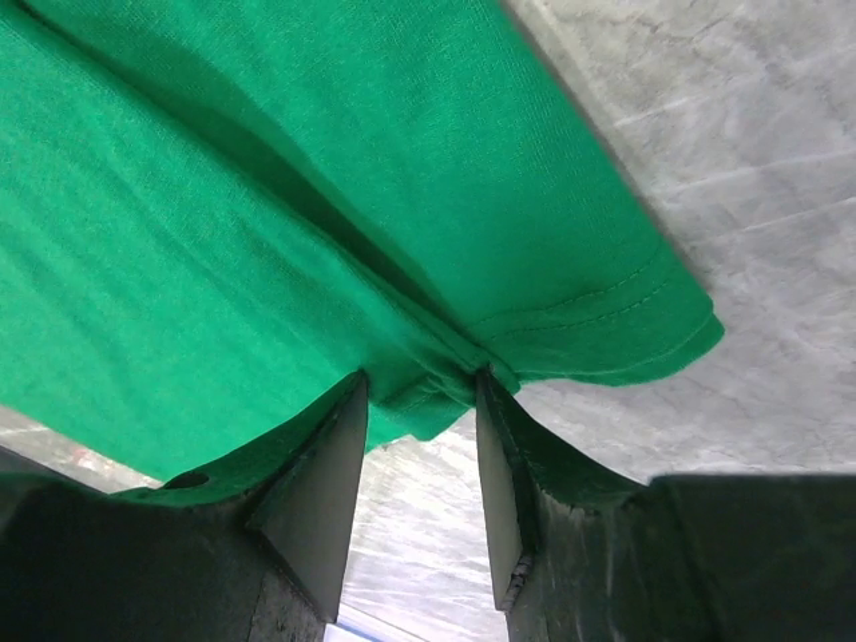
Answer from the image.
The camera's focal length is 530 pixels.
### distance gripper fingertips→the green cloth at (265, 199)? Give it in mm. Reply in plain English.
64 mm from the fingertips.

